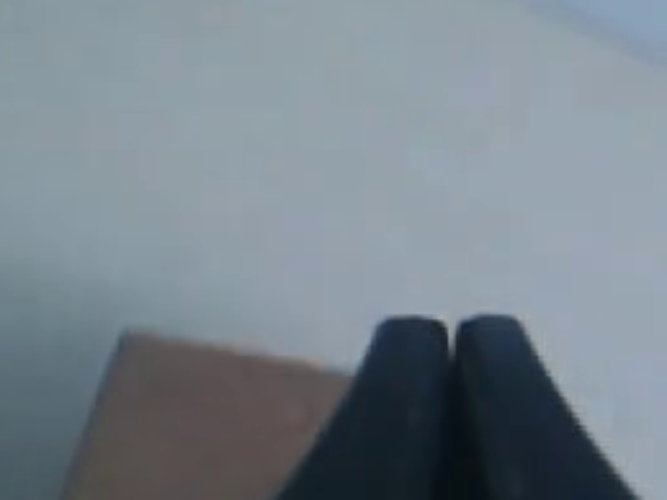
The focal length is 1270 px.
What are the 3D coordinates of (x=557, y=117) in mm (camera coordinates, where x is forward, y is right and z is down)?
(653, 117, -68)

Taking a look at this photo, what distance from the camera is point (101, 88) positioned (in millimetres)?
664

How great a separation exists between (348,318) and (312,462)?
1.650 feet

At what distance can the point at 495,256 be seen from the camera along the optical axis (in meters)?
0.612

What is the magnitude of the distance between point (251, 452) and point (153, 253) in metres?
0.193

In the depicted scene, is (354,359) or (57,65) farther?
(57,65)

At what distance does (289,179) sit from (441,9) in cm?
13.9

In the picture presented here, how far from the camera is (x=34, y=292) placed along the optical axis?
604 millimetres

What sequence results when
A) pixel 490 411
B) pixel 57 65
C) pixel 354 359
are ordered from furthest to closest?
pixel 57 65, pixel 354 359, pixel 490 411

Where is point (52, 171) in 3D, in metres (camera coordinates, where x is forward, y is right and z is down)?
(0.638, -0.137, -0.039)

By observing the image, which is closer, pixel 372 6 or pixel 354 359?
pixel 354 359

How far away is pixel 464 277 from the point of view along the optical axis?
606 mm

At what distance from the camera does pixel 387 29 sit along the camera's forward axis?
68.5 cm

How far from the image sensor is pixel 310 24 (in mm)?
687

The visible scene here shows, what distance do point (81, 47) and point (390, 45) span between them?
16.3 centimetres

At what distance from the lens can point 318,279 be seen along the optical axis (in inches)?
23.86

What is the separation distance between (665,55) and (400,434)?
2.004ft

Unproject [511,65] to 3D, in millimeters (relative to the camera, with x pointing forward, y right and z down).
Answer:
(672, 95, -98)

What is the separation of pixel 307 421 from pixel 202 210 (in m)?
0.202

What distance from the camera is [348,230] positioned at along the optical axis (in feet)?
2.031

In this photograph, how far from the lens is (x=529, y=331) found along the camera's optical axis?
59.1 centimetres

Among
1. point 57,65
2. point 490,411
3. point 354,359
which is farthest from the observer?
point 57,65
